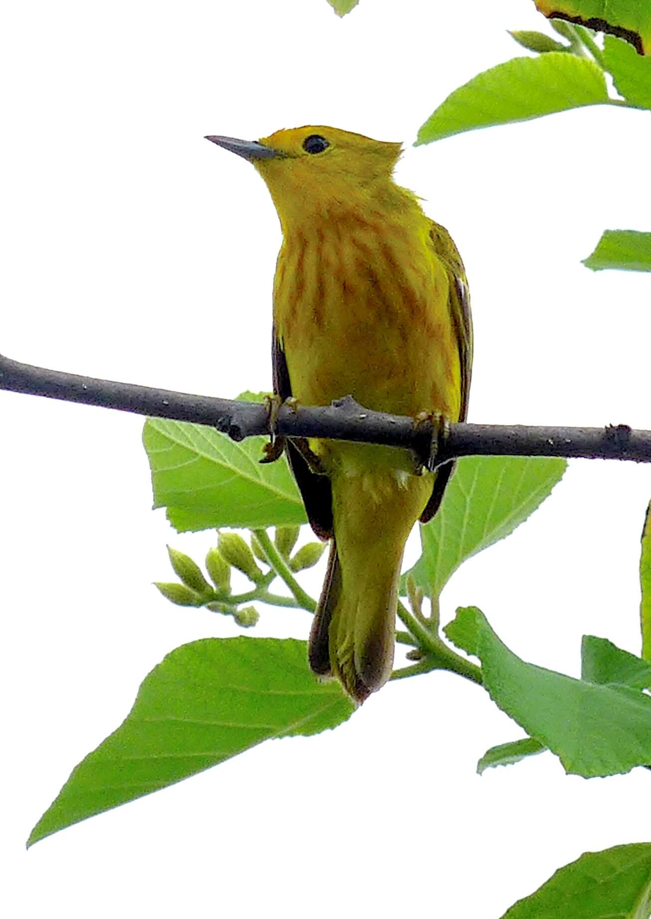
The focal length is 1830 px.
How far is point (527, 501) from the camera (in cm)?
40.9
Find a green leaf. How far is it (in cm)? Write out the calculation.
Pixel: (198, 722)
Endpoints: (28, 841), (306, 664)
Span in pixels = √((306 - 28)² + (841 - 664)²) = 330 px
True span ≈ 6.7 cm
Distance from the camera = focal length × true span / span in pixels = 1830 × 6.7 / 330 = 37.2 cm
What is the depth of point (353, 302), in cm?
50.0
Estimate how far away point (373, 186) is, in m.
0.55
